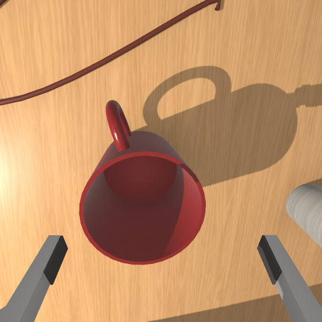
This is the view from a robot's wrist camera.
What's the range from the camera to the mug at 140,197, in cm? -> 25.4cm.
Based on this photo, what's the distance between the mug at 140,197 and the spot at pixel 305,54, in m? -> 0.251m.
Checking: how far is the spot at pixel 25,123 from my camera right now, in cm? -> 21.9cm.
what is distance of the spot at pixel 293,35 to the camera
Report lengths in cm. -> 22.8cm.
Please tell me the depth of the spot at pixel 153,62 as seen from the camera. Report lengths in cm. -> 21.8cm.
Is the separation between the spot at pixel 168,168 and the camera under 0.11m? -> No.
